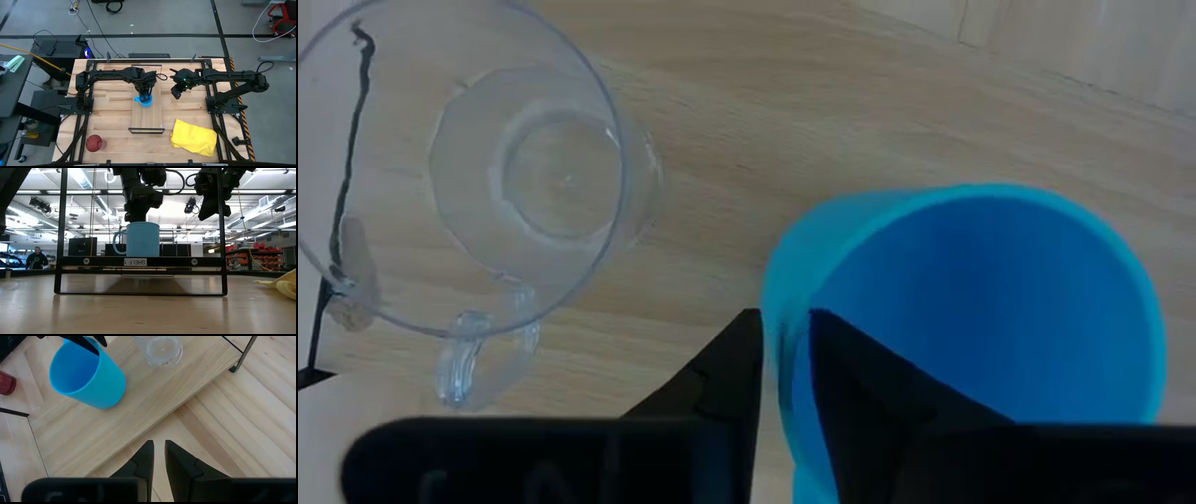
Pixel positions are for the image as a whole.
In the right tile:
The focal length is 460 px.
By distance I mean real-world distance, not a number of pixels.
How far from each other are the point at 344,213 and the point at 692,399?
19.2 centimetres

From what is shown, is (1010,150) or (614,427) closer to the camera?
(614,427)

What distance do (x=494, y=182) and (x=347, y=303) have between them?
0.256 ft

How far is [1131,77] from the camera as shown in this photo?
193 millimetres

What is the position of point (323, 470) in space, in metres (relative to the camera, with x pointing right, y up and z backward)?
(-0.187, -0.093, -0.197)

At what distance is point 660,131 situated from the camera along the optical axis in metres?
0.180

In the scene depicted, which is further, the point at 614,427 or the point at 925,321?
the point at 925,321

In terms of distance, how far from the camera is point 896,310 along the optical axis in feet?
0.566

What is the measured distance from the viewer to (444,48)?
17.0cm

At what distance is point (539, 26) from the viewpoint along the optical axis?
171 mm

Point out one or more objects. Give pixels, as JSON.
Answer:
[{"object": "clear cup", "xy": [509, 168]}]

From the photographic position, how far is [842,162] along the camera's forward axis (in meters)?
0.187

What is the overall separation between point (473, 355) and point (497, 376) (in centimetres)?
1.3

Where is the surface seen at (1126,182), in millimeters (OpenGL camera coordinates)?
(165, 33, -197)

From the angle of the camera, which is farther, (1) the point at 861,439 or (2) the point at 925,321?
(2) the point at 925,321

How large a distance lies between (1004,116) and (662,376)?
182mm

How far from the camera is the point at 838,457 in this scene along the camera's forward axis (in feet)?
0.279

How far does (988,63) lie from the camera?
0.609 feet
